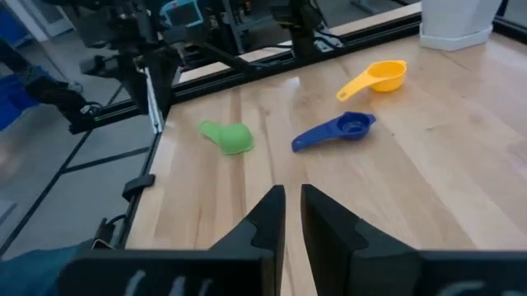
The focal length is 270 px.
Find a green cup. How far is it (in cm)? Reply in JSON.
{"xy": [231, 136], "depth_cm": 45.6}
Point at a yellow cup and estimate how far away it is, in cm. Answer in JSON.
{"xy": [381, 77], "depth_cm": 45.3}
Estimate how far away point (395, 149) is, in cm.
37.6
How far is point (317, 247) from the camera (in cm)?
8.1
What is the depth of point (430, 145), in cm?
36.6
